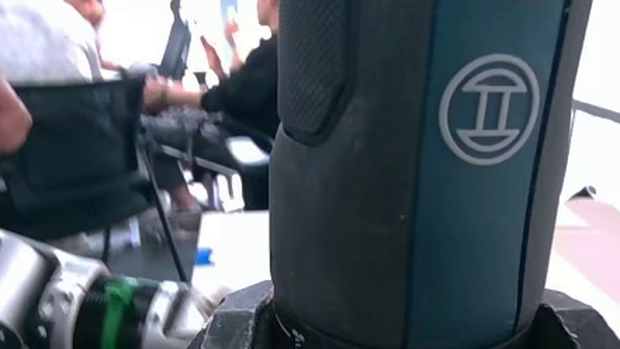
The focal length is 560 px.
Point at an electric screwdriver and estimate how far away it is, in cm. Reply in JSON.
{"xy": [433, 16], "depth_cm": 5.6}
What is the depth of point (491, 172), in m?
0.062
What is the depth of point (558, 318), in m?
0.074
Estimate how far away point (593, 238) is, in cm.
66.8
